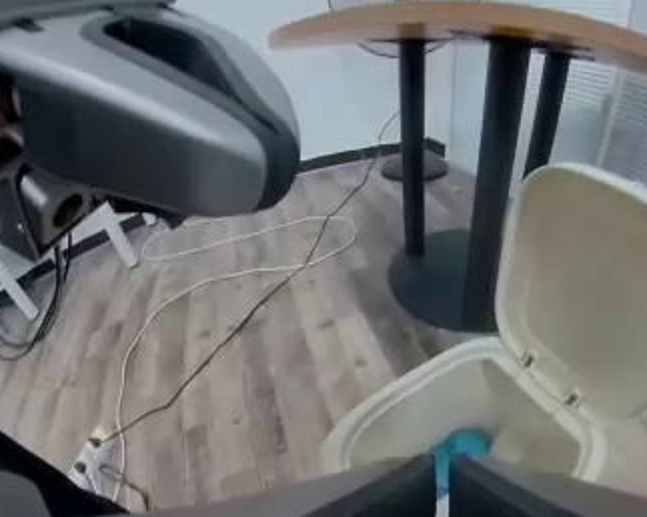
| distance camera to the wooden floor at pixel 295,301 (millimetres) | 1027 |
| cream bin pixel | 381,413 |
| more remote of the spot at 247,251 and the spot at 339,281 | spot at 247,251 |
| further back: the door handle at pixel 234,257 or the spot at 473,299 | no door handle in this image |
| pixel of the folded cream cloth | not visible |
